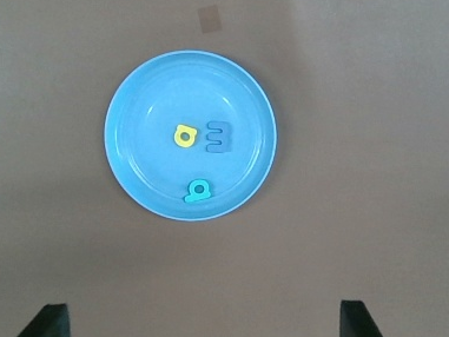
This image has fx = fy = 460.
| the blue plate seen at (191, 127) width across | 20 cm |
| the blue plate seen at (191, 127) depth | 54 cm |
